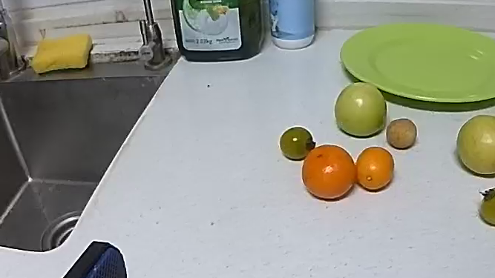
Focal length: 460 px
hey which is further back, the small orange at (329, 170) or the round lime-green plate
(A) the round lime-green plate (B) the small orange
(A) the round lime-green plate
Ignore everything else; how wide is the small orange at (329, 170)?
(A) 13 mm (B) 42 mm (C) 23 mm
(B) 42 mm
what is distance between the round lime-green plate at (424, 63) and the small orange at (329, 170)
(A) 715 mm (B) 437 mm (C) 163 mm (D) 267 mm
(D) 267 mm
